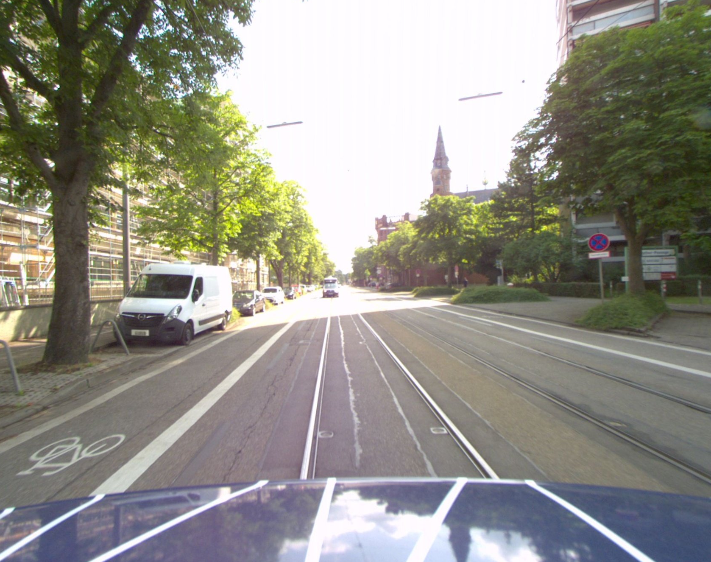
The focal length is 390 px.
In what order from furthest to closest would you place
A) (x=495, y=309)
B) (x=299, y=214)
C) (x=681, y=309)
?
1. (x=299, y=214)
2. (x=495, y=309)
3. (x=681, y=309)

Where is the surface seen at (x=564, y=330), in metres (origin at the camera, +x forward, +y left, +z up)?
(13.63, -7.05, -1.69)

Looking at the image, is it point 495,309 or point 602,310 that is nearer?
point 602,310

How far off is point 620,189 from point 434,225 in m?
27.3

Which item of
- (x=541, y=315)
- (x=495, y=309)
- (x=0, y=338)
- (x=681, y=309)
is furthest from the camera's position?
(x=495, y=309)

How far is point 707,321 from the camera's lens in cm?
1345

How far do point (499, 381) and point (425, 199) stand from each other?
1337 inches

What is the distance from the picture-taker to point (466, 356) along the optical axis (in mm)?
9058

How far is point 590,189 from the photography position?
625 inches

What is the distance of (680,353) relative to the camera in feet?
30.6

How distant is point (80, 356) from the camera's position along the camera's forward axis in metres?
6.97

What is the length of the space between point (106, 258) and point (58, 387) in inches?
1048

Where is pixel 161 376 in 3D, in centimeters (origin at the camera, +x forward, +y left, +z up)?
(761, 398, -195)

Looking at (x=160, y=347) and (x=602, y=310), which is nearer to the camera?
(x=160, y=347)

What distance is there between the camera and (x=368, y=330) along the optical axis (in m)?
14.2

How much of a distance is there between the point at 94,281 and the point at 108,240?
3.92 metres

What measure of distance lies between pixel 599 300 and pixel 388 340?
18.4m

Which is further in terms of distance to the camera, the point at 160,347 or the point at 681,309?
the point at 681,309

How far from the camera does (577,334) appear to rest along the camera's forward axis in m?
12.6

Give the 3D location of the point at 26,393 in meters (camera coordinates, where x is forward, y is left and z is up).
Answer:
(5.92, 5.37, -1.83)

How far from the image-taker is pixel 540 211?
3603 cm

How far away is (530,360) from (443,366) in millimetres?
2011

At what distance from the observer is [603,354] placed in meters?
9.08
